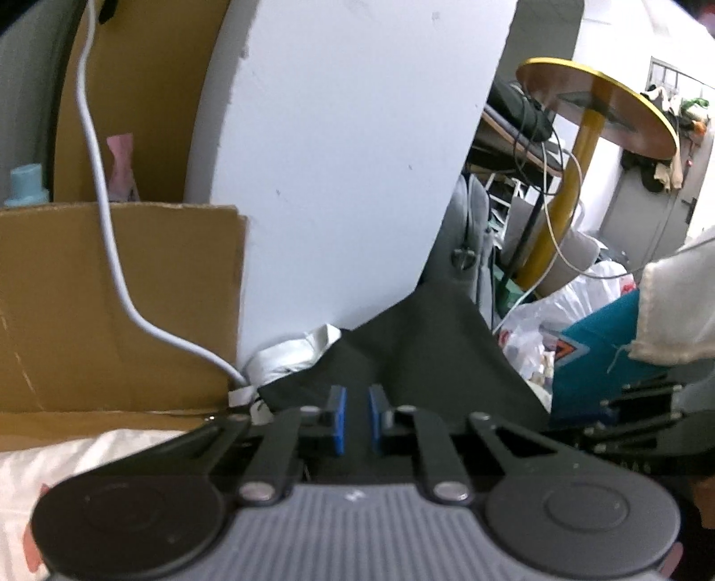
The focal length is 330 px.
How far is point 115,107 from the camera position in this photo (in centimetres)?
33.5

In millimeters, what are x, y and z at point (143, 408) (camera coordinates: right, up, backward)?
(-223, -98, -293)

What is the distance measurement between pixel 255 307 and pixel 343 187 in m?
0.131

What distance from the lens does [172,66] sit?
13.41 inches

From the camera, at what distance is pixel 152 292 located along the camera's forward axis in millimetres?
227

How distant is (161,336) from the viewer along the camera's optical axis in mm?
239

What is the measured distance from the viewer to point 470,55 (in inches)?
9.08

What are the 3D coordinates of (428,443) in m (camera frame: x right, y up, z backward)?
(0.019, -0.032, -0.079)

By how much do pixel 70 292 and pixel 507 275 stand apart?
84.4 centimetres

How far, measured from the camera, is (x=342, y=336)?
30.6cm

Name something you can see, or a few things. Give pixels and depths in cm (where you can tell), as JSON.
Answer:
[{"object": "yellow round table", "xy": [595, 107], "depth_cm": 62.6}, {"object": "white cable", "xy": [111, 250]}, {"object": "pale sleeve", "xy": [670, 309]}, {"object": "white board", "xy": [358, 157], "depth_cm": 25.5}, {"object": "cardboard sheet", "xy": [121, 304]}]

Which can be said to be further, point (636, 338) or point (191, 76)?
point (191, 76)

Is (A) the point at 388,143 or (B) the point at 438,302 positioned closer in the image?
(A) the point at 388,143

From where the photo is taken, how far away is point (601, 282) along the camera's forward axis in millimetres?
584

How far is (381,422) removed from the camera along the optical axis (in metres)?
0.103

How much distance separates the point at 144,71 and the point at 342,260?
438mm

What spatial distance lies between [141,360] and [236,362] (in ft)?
0.309

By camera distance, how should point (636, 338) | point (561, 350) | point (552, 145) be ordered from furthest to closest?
point (552, 145) → point (561, 350) → point (636, 338)
